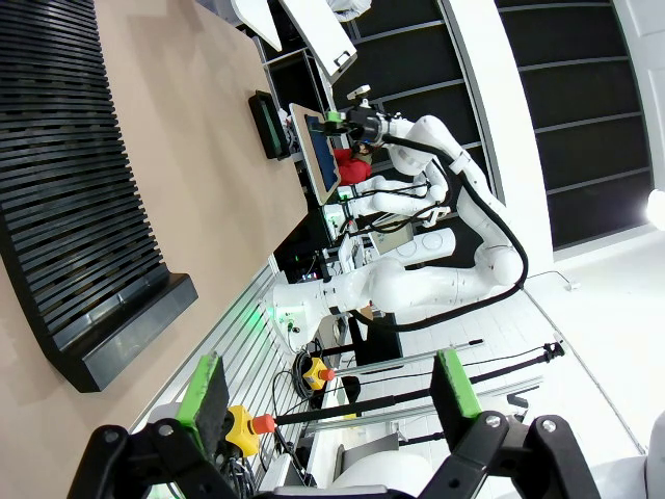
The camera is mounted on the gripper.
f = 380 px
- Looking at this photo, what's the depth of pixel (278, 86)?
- About 456.8 centimeters.
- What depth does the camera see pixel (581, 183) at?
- About 467.2 centimeters.
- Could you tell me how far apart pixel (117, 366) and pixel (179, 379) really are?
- About 39.6 centimeters.
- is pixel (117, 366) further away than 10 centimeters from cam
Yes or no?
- Yes.
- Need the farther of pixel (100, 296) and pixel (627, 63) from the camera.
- Pixel (627, 63).
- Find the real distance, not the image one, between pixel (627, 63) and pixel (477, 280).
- About 574.9 centimeters.
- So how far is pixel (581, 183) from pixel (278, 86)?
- About 453.9 centimeters.
